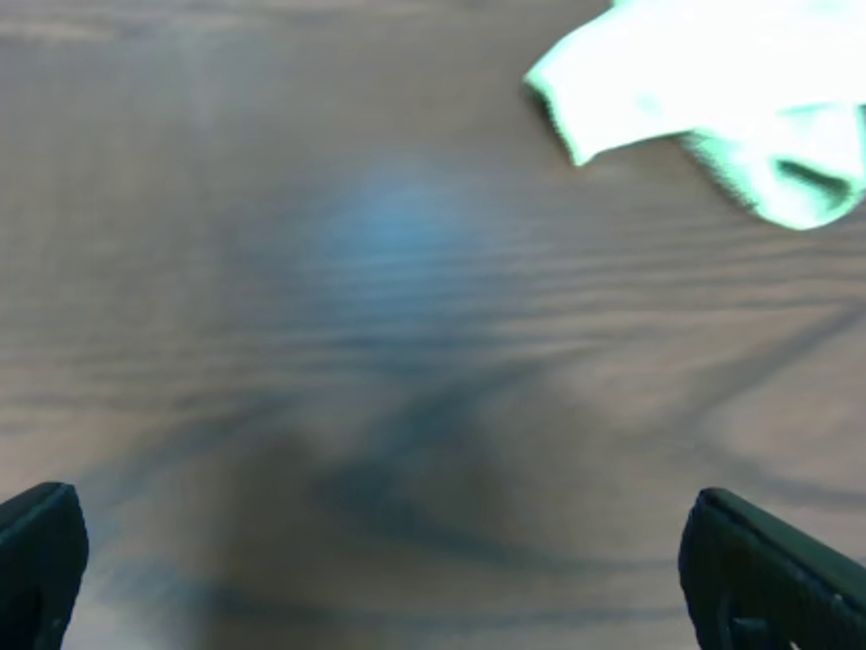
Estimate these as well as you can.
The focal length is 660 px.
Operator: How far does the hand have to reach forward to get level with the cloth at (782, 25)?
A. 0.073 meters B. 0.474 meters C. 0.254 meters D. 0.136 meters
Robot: C
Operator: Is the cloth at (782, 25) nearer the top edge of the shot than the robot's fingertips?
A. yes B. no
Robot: A
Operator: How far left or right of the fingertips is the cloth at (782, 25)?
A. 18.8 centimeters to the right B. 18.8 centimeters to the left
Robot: A
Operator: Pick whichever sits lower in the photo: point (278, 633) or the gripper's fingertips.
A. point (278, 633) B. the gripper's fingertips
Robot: A
